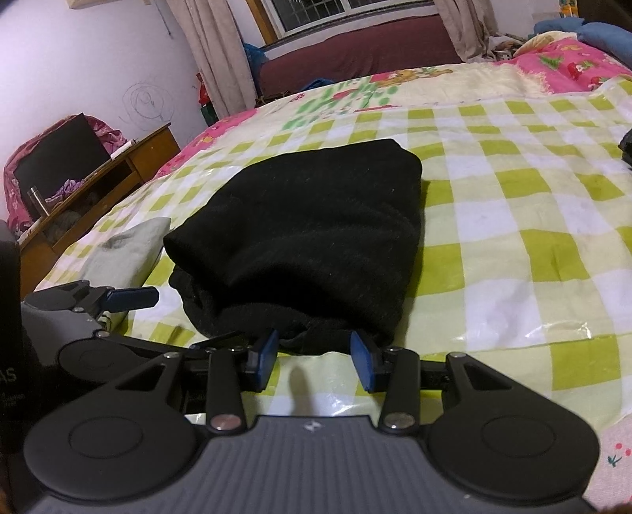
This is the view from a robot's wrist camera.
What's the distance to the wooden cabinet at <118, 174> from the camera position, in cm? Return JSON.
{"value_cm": 138.1}
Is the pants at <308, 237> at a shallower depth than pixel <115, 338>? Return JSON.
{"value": false}
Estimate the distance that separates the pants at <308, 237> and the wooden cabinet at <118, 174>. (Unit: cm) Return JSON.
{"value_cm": 169.5}
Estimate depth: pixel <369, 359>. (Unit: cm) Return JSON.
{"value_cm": 9.9}
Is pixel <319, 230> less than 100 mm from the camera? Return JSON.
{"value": false}
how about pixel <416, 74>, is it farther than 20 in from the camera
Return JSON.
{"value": true}
